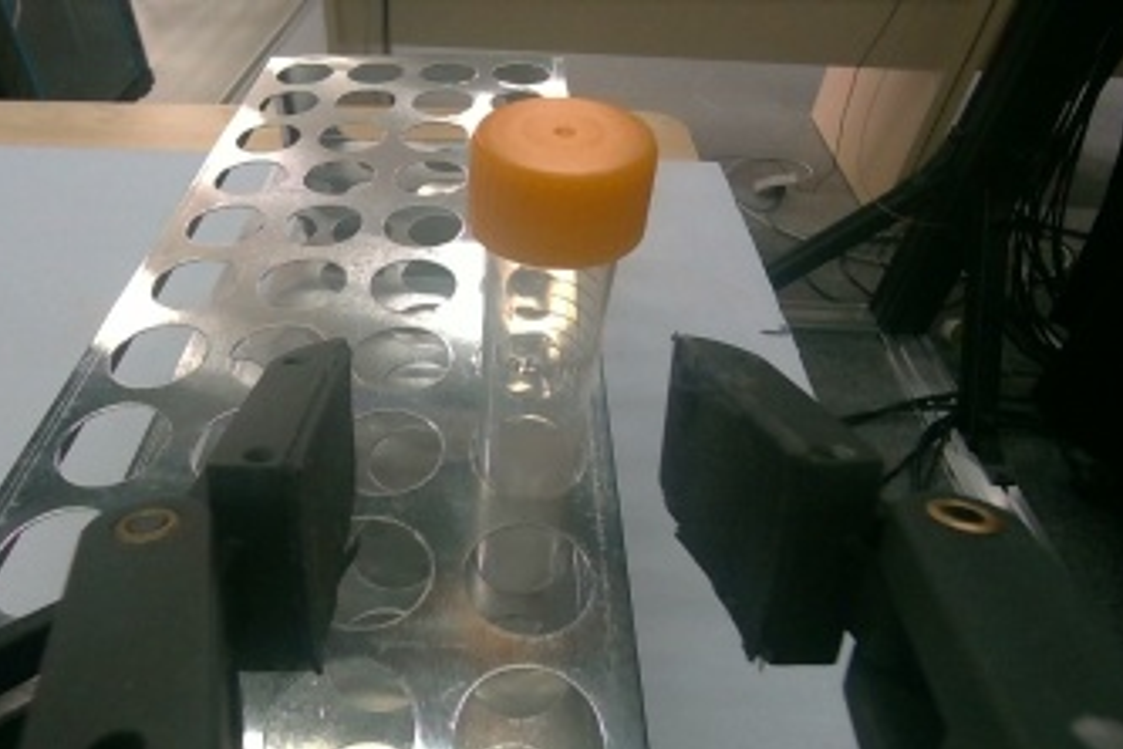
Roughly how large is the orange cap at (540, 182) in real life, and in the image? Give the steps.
Real size ≈ 2.1 cm
Endpoints: (470, 182), (652, 182)
Apparent size = 652 - 470 = 182 px
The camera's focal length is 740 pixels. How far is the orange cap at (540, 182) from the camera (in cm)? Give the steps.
Depth = focal length · real size / apparent size = 740 · 2.1 / 182 = 8.5 cm
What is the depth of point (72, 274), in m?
0.29
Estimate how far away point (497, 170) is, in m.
0.08
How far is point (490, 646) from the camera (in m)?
0.10
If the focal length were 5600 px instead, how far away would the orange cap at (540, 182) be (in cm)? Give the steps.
Depth = focal length · real size / apparent size = 5600 · 2.1 / 182 = 64.6 cm
